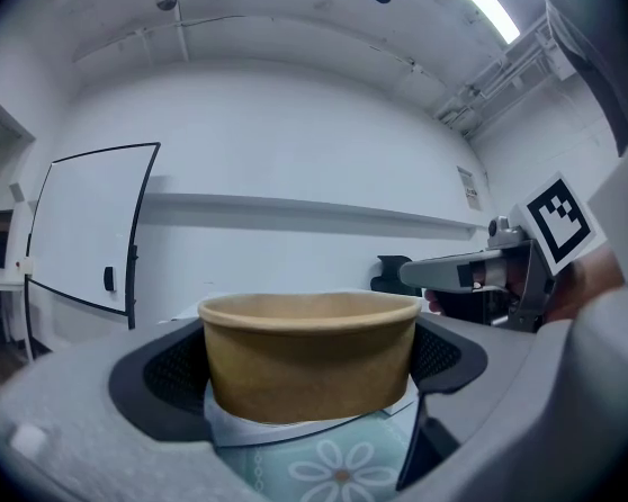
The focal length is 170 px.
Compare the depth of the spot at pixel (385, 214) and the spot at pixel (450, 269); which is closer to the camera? The spot at pixel (450, 269)
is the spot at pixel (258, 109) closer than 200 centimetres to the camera Yes
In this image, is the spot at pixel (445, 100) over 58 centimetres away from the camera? Yes
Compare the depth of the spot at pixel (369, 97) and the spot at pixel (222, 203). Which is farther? The spot at pixel (369, 97)
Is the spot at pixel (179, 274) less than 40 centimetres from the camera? No
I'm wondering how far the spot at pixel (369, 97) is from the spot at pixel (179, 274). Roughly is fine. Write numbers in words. Two hundred thirty-four centimetres
